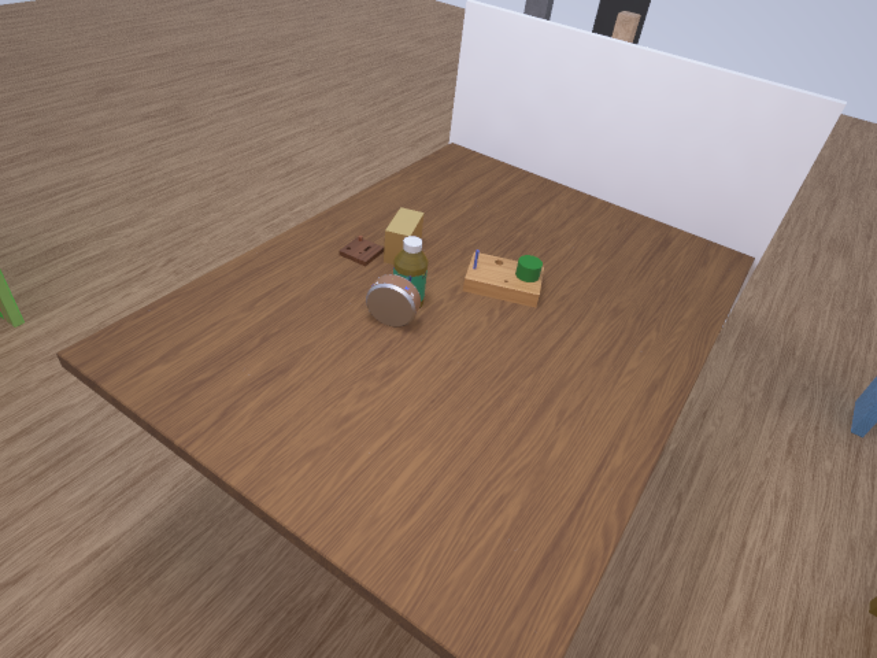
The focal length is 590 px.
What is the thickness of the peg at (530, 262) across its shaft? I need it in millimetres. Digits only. 44
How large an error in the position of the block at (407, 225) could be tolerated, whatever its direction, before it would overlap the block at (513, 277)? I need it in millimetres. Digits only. 111
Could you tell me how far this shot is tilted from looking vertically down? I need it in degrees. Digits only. 49
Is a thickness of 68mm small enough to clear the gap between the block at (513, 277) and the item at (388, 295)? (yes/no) yes
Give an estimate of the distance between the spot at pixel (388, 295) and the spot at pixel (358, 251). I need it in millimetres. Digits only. 215
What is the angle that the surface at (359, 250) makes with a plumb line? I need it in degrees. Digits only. 90
